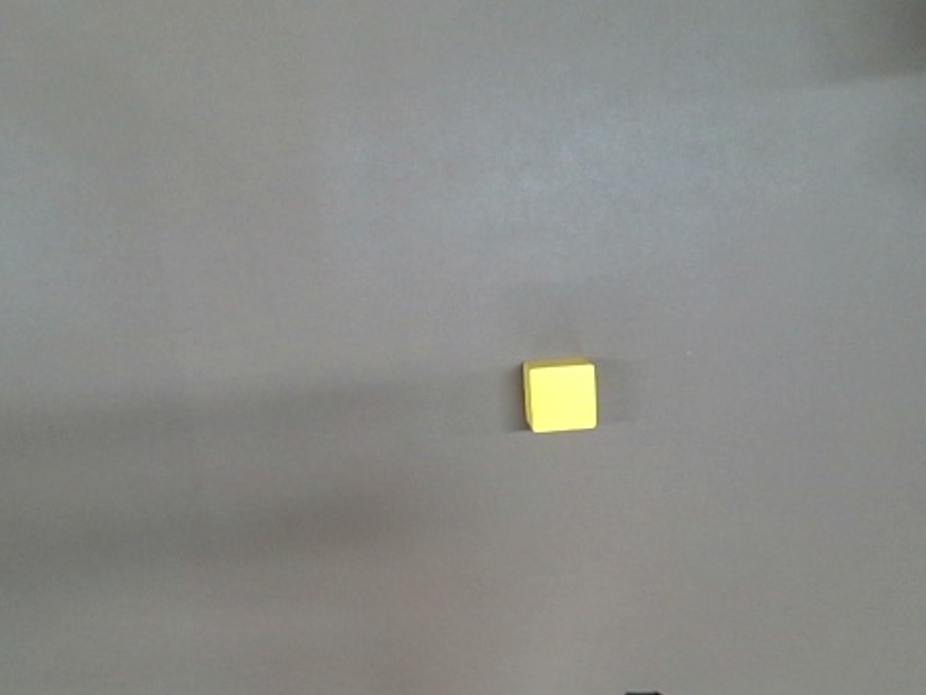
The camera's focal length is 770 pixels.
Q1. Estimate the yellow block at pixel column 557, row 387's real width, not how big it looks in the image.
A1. 2.0in

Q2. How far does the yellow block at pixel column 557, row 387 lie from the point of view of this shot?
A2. 22.8in

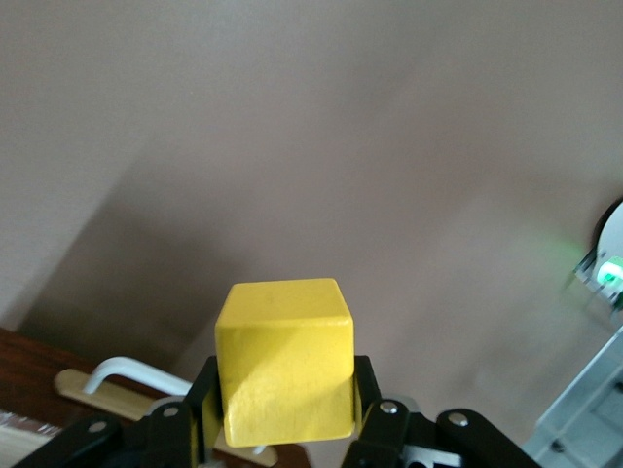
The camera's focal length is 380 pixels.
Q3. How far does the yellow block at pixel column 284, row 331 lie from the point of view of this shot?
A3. 5.2in

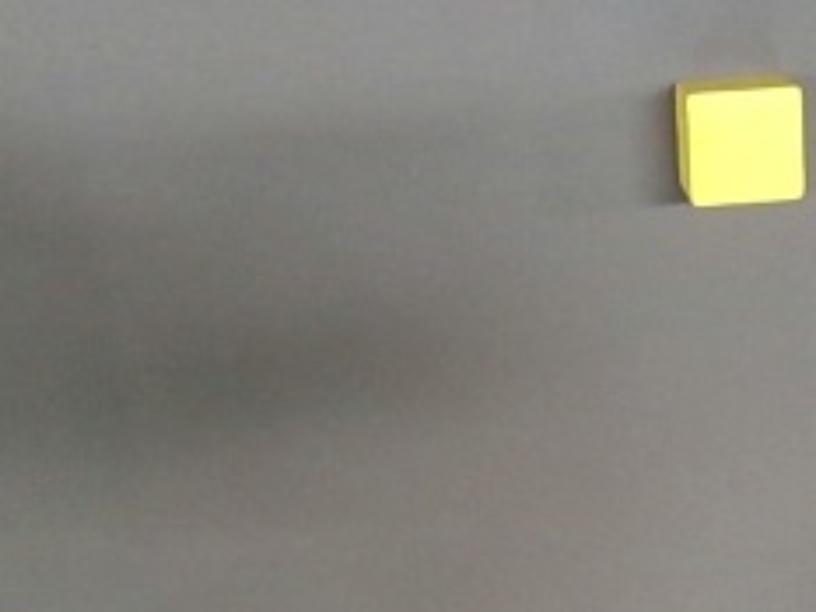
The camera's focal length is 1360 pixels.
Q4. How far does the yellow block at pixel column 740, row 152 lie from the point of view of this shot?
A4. 22.9in

